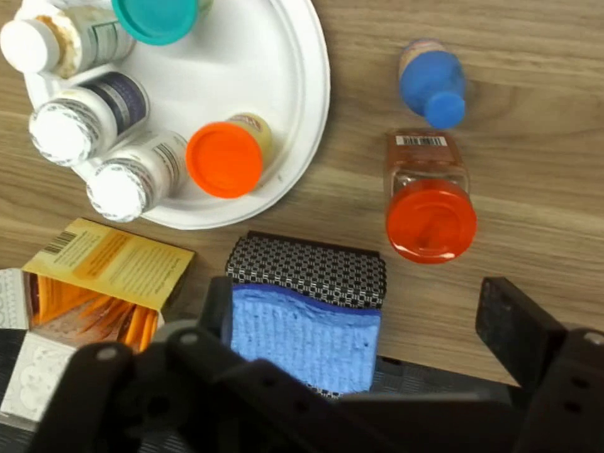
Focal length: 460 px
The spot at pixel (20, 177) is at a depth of 38.8cm.
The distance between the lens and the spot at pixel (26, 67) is 23.8cm.
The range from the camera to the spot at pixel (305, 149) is 32.1cm.
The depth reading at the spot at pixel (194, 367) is 10.2cm.
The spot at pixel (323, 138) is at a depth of 33.6cm.
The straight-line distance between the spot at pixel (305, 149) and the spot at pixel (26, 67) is 17.4cm.
